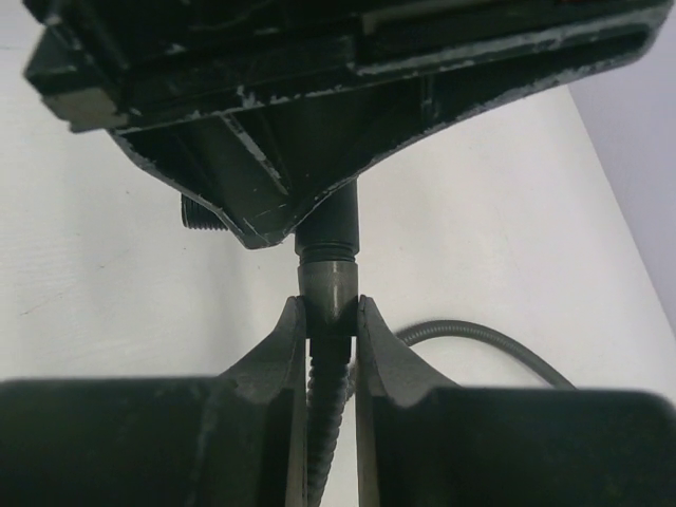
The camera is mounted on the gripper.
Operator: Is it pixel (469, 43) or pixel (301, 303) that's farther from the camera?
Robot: Pixel (301, 303)
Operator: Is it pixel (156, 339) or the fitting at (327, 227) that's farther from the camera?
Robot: Pixel (156, 339)
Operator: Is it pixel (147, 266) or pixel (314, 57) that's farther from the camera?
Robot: Pixel (147, 266)
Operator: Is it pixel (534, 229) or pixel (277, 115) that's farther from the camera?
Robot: Pixel (534, 229)
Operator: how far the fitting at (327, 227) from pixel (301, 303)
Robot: 0.027 m
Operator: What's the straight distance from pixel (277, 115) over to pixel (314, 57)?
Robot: 0.032 m
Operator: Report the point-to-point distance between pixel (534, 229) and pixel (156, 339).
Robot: 0.399 m
